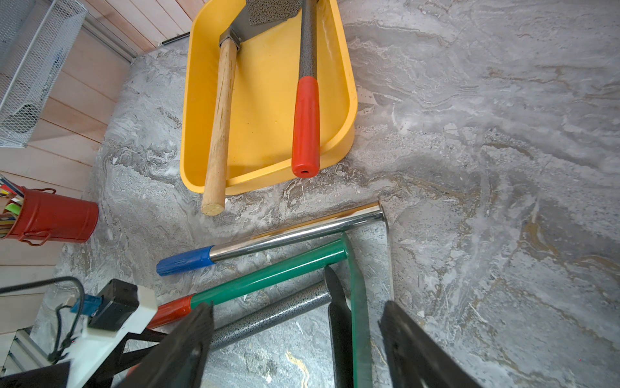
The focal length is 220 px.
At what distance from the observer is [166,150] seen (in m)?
0.462

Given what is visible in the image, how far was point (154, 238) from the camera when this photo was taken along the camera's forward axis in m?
0.406

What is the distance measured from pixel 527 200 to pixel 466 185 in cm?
4.7

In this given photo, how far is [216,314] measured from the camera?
30.9 cm

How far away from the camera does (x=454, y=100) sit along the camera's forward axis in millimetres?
252

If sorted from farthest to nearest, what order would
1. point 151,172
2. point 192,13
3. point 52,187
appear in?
1. point 52,187
2. point 192,13
3. point 151,172

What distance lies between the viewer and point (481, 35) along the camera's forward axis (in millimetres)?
259

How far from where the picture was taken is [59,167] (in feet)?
1.824

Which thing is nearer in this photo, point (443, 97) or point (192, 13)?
point (443, 97)

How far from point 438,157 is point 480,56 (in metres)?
0.125

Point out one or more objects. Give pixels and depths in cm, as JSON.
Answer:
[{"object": "speckled grey shaft", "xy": [268, 319], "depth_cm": 26.7}, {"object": "blue grip", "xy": [186, 261], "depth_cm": 32.2}, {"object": "yellow storage box", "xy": [265, 117], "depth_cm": 35.5}, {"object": "green-shafted hoe", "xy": [268, 277], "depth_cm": 26.9}]

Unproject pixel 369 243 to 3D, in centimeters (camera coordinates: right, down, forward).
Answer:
(8.3, 5.7, 25.1)

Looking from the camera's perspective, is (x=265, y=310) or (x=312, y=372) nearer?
(x=312, y=372)

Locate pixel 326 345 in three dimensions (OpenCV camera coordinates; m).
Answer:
(0.032, 0.160, 0.242)

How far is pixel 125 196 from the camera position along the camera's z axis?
18.93 inches

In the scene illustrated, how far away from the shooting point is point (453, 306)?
20.6 cm

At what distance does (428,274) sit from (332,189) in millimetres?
136

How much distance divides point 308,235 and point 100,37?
78.8cm
